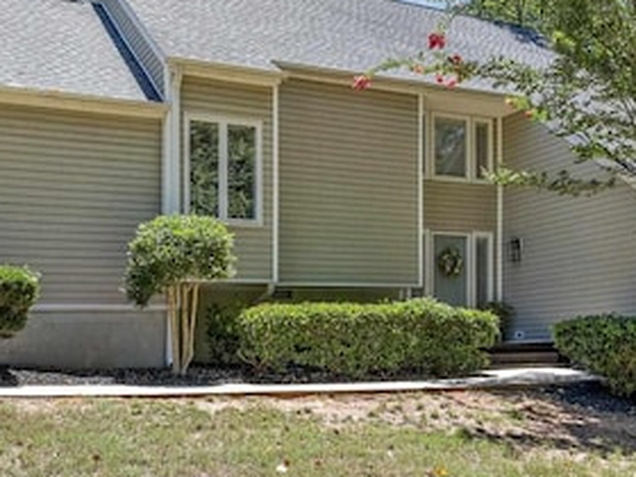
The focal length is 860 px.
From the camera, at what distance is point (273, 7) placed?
14679mm

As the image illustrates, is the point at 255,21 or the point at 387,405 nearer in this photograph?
the point at 387,405

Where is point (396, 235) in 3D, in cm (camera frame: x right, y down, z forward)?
(119, -7, 1376)

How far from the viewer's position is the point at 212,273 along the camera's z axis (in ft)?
34.5

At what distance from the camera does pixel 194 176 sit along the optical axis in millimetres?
11851

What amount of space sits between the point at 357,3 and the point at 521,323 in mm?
6685

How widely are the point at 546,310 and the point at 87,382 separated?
8.83m

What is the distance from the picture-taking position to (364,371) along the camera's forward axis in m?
11.1

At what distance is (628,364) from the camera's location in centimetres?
1087

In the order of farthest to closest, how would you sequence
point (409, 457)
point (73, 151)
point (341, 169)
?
point (341, 169) → point (73, 151) → point (409, 457)

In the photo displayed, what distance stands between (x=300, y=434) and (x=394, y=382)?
3333mm

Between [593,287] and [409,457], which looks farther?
[593,287]

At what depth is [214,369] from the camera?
11.5 meters

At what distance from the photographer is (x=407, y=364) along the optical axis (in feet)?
37.3

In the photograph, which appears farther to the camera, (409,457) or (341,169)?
(341,169)

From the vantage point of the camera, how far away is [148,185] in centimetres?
1166

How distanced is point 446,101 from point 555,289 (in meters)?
3.71

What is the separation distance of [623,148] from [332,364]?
4663 millimetres

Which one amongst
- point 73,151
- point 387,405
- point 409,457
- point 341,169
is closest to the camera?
point 409,457

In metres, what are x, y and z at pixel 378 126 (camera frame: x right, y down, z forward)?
(0.91, -1.78, 13.63)

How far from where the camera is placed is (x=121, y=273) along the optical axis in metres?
11.4

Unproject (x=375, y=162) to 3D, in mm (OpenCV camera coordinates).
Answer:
(872, -1201, 13581)

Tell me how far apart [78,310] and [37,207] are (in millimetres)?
1447
